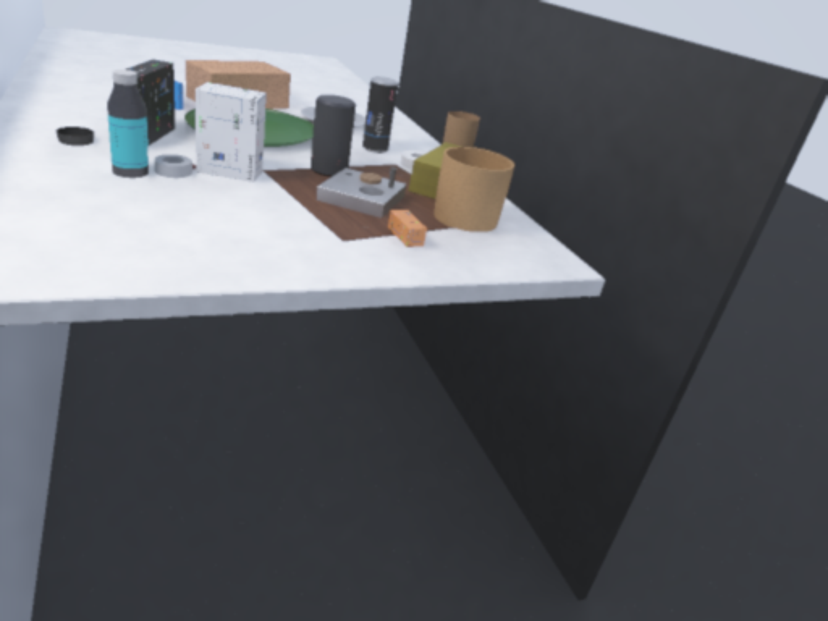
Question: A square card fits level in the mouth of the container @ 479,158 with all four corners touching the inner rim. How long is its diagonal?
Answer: 0.10 meters

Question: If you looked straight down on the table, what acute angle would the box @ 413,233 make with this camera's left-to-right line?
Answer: 65 degrees

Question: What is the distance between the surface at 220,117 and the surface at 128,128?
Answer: 0.13 meters

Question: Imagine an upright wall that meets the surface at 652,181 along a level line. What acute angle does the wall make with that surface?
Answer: 0 degrees

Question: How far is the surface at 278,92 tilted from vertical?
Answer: 0 degrees

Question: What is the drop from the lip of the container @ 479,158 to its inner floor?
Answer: 0.09 meters

